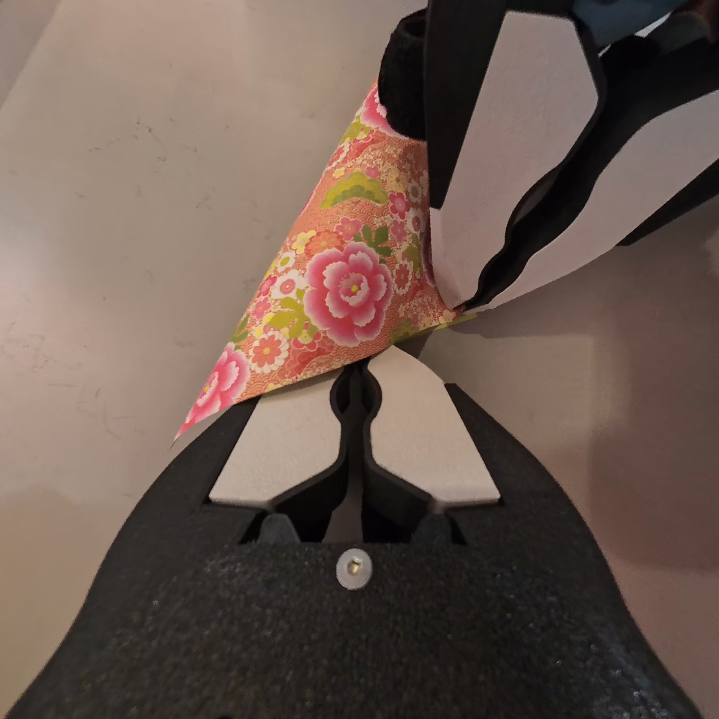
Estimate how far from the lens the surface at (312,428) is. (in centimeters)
I'd estimate 8.0cm.
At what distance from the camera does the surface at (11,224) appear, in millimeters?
Estimated at 185mm.
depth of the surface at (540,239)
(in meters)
About 0.095m.
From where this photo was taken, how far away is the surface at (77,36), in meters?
The depth is 0.200m.
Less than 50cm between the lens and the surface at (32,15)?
Yes.
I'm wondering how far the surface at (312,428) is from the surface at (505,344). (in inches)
My estimate is 4.0in.
